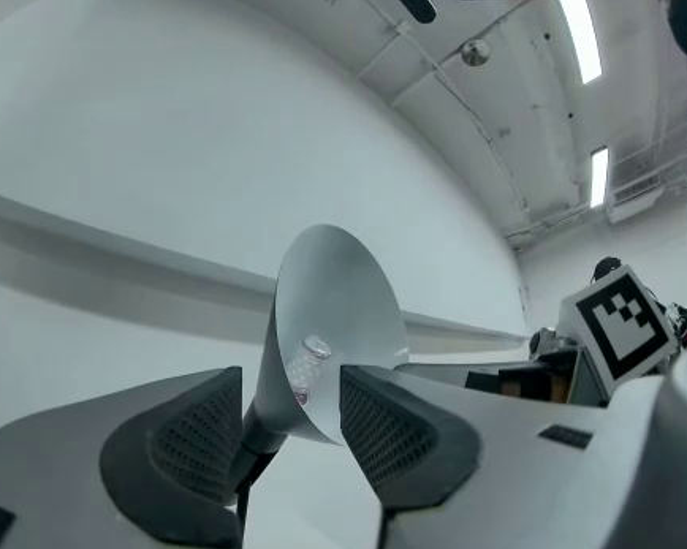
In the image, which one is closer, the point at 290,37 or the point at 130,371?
the point at 130,371

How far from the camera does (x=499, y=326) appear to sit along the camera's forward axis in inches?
78.70

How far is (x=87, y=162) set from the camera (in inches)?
11.24

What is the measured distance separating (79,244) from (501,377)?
75.7 centimetres

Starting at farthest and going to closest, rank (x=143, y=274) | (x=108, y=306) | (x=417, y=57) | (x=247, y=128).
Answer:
(x=417, y=57) → (x=247, y=128) → (x=143, y=274) → (x=108, y=306)

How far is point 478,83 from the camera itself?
1.499 m

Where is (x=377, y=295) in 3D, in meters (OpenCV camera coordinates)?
(0.028, 0.017, 0.201)

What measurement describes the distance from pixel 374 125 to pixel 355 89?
0.331 metres

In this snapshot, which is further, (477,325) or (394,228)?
(477,325)

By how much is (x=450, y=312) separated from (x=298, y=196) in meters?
1.013

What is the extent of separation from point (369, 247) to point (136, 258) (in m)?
0.741

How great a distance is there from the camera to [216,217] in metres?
0.487

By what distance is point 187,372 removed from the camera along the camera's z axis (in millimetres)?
493

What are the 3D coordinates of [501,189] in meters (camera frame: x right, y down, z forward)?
(1.961, -0.986, 2.651)

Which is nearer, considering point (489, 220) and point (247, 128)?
point (247, 128)

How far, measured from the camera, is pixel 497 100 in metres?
1.650

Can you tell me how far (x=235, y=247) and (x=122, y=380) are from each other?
0.416 m

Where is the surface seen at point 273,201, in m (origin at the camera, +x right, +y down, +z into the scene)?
(-0.192, -0.203, 0.620)

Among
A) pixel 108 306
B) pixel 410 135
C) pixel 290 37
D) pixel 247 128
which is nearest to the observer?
pixel 108 306

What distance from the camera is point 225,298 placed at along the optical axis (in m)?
0.614

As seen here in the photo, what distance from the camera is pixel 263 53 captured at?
30.79 inches

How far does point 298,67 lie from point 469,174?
2210 millimetres

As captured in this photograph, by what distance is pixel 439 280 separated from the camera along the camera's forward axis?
126.6 centimetres
